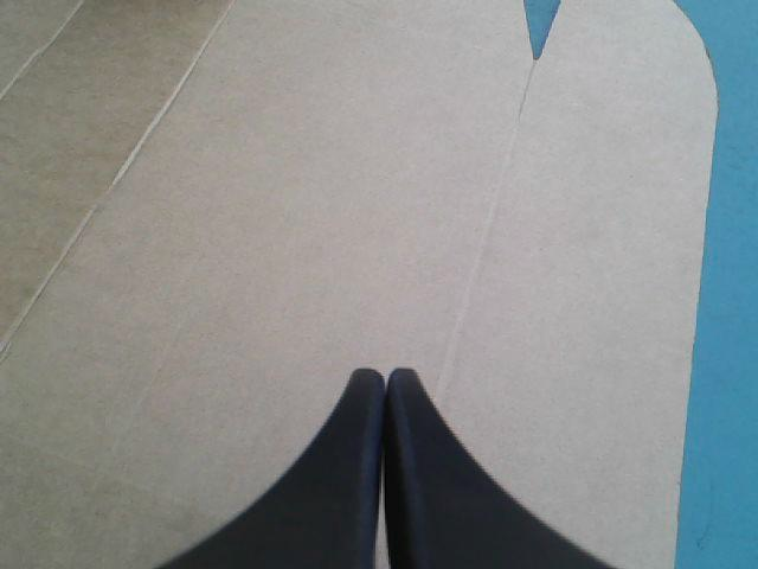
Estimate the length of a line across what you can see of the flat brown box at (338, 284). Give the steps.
True size ≈ 30.1 cm
Endpoints: (49, 284), (698, 284)
Size in the image = 698 − 49 = 649 px
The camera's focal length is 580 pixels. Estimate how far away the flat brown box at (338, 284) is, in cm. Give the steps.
Depth = focal length × true size / size in the image = 580 × 30.1 / 649 = 26.9 cm
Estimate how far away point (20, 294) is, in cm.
27.3
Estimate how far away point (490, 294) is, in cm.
27.1
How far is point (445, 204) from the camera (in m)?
0.295
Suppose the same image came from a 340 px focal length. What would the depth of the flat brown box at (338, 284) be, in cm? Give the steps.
Depth = focal length × true size / size in the image = 340 × 30.1 / 649 = 15.8 cm
